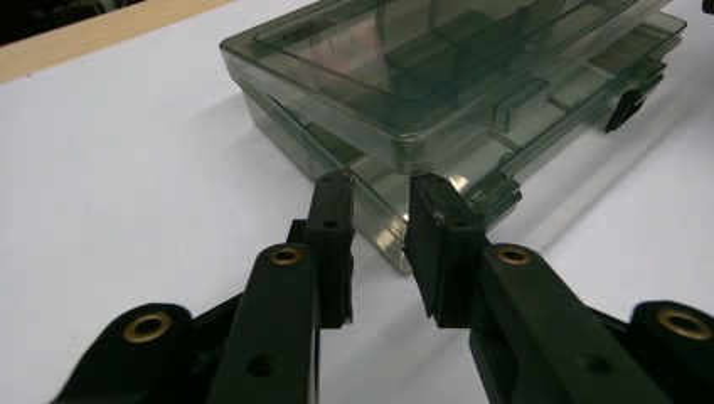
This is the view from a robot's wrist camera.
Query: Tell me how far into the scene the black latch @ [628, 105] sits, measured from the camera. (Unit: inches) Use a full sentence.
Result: Seen from the camera, the black latch @ [628, 105] lies at a depth of 7 inches.
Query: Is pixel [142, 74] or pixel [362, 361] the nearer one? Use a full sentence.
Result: Of pixel [362, 361] and pixel [142, 74], the one nearer the lens is pixel [362, 361].
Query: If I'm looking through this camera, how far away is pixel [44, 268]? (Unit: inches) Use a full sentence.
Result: The camera is separated from pixel [44, 268] by 6 inches.
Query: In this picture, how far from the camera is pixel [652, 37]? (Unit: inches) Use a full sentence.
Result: Seen from the camera, pixel [652, 37] lies at a depth of 8 inches.
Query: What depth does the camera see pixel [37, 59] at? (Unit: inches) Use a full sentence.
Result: The depth at pixel [37, 59] is 11 inches.
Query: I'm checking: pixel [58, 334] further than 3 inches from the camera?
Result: Yes.
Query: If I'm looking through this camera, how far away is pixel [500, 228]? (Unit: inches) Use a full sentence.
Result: The photo places pixel [500, 228] at a depth of 7 inches.
